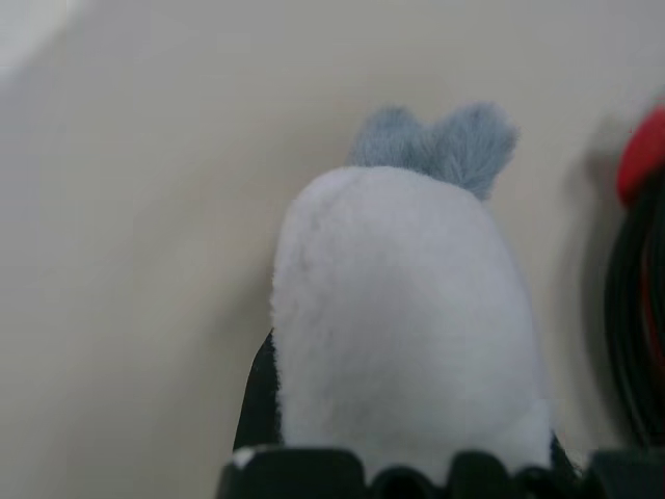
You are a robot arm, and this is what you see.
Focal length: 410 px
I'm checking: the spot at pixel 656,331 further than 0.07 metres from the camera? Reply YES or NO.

YES

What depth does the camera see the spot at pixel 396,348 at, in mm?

80 millimetres

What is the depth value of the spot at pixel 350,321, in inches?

3.1 inches

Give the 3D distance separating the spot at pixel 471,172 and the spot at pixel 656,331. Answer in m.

0.069 metres

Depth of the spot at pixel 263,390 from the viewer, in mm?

80 millimetres

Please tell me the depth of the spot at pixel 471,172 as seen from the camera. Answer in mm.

102 millimetres

